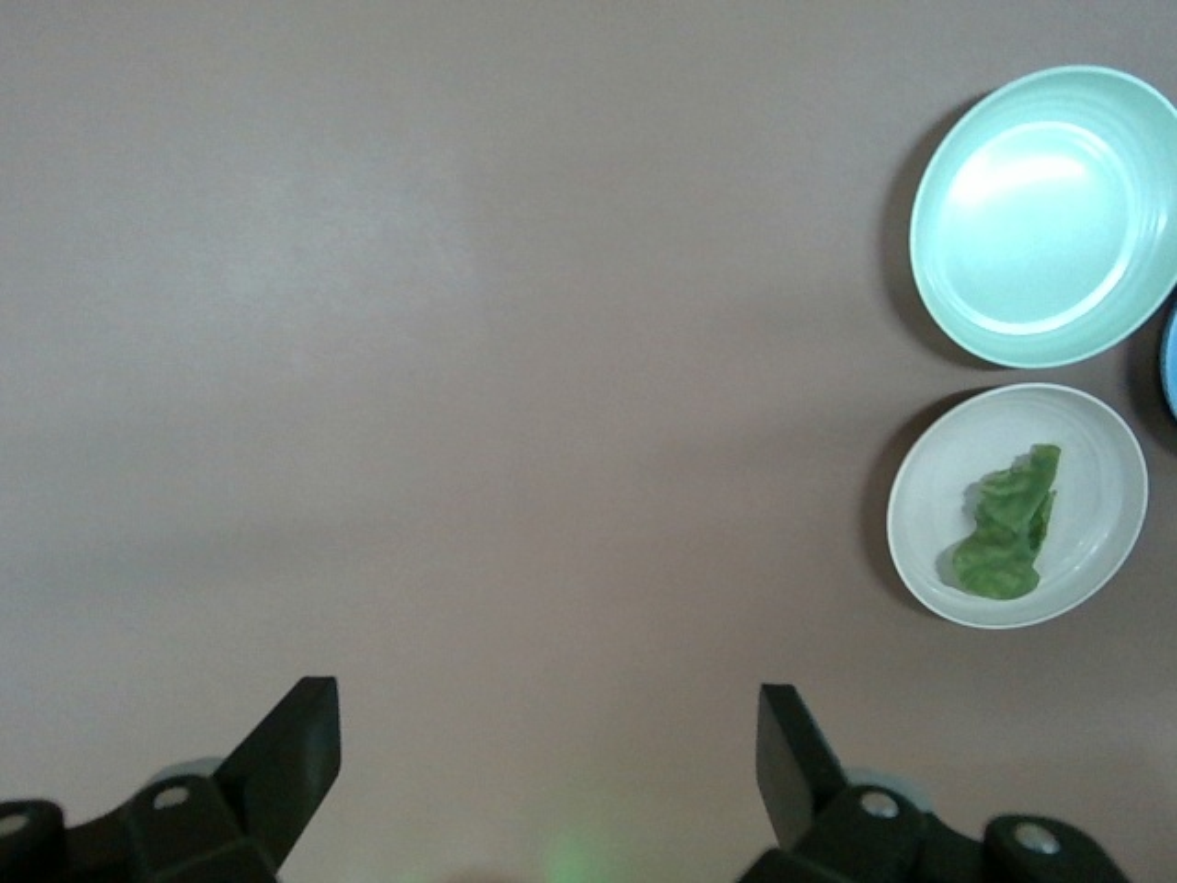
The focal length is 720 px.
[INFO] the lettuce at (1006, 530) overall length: 10.7 cm
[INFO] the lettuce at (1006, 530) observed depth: 53.0 cm
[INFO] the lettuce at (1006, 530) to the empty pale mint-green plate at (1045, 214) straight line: 23.0 cm
